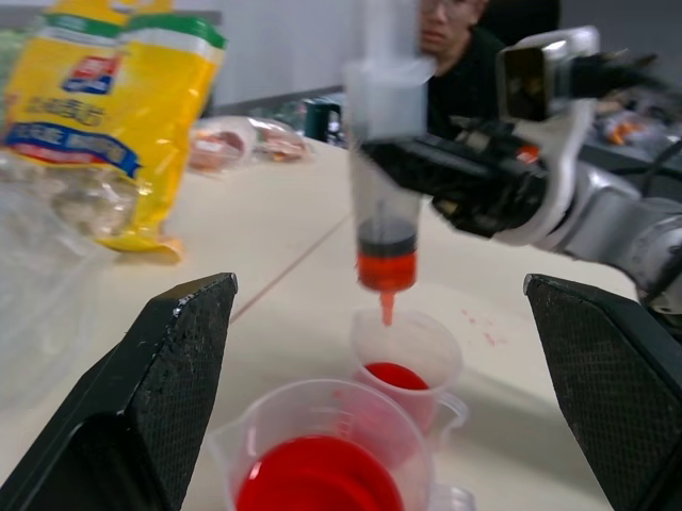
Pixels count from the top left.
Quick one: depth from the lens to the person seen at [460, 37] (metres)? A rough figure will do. 0.95 metres
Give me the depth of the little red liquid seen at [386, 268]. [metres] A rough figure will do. 0.25 metres
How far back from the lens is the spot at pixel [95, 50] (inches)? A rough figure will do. 18 inches
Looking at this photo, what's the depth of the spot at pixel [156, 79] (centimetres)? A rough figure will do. 44 centimetres
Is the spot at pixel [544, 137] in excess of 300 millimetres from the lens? No
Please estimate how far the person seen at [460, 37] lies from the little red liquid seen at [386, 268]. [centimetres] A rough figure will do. 91 centimetres
